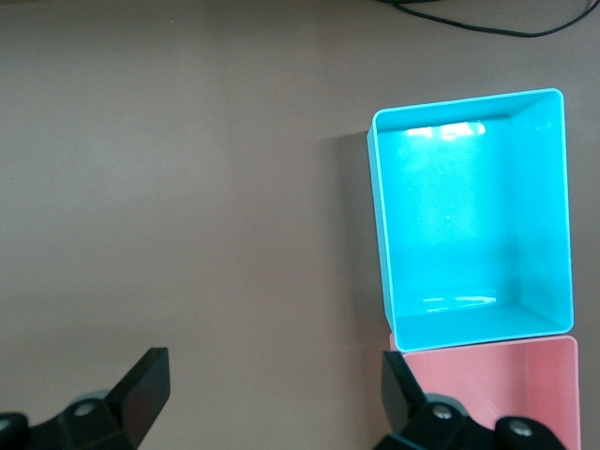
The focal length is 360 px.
Operator: Of the blue bin located at column 384, row 235 and the surface at column 73, row 341, which has the smaller depth?
Robot: blue bin located at column 384, row 235
Operator: how far away is the surface at column 52, row 165 from the camera in this shot
Give it in centimetres.
Robot: 56.0
Operator: In the actual world, the blue bin located at column 384, row 235 is how far from the surface at column 376, row 262, in centimetres?
Robot: 10.3
Operator: Report the depth value at the surface at column 376, row 262. Give it in centimetres.
Robot: 57.3
Operator: Using depth, how far is the surface at column 52, row 165 from the surface at column 73, row 341, in centimetres?
Robot: 28.4
